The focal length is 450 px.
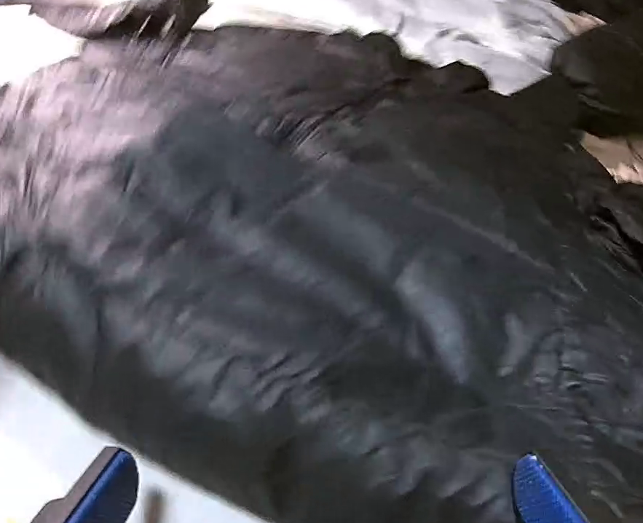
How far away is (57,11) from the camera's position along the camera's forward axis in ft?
1.54

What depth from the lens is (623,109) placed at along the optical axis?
0.51m

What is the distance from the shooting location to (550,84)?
0.56 m

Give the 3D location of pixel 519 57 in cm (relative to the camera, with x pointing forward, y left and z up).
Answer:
(65.8, -33.3, 36.0)

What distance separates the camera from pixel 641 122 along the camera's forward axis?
0.52 meters

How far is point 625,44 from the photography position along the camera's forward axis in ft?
1.66

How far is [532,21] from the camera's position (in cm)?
67.6

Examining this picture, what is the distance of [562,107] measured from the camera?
1.807 ft

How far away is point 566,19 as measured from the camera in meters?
0.68

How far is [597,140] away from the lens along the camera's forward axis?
56.7 centimetres

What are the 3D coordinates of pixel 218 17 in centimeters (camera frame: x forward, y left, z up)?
(62.7, 16.2, 39.6)

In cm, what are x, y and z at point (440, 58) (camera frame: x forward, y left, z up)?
(65.3, -18.9, 33.3)
